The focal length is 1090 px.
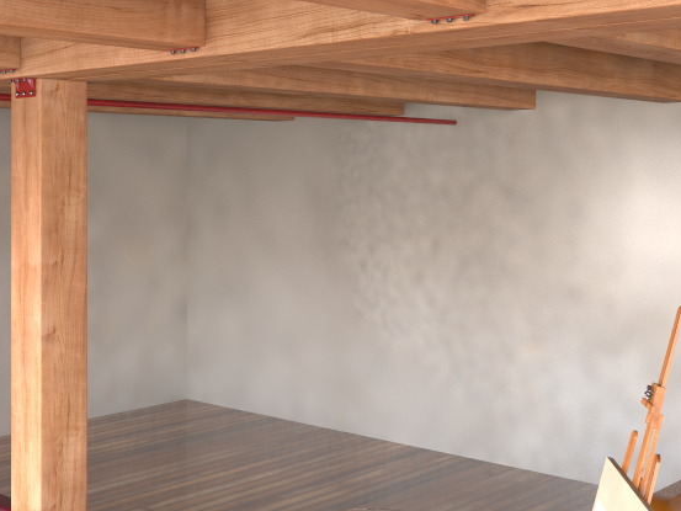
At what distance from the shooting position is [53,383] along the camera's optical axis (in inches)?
233

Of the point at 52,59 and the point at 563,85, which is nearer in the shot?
the point at 52,59

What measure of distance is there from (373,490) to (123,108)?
3.94 m

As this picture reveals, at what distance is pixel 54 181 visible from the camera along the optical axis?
5.85 m

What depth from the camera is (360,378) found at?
35.6ft

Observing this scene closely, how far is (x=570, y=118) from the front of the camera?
907 centimetres

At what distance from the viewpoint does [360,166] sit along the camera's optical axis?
1070 centimetres

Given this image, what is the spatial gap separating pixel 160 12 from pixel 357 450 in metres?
6.55

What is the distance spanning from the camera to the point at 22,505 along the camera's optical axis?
6.03 meters

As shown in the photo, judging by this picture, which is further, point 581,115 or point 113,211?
point 113,211

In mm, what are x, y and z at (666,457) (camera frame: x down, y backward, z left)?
(1586, -8692, -2574)

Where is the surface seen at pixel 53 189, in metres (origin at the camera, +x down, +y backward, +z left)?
(-0.36, -5.85, 1.53)

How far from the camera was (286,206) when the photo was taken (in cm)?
1143

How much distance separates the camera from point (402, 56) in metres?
5.64

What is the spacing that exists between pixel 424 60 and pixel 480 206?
4099 millimetres

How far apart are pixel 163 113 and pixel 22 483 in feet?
15.5

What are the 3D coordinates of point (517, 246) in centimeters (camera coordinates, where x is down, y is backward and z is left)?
(-8, -952, -155)

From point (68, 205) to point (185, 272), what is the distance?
21.8 ft

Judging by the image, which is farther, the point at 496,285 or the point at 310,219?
the point at 310,219

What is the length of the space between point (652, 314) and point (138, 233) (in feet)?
19.1

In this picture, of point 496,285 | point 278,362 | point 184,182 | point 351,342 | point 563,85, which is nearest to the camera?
point 563,85

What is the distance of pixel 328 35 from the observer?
4183mm

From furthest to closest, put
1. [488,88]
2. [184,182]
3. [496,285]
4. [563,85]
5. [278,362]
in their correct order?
1. [184,182]
2. [278,362]
3. [496,285]
4. [488,88]
5. [563,85]
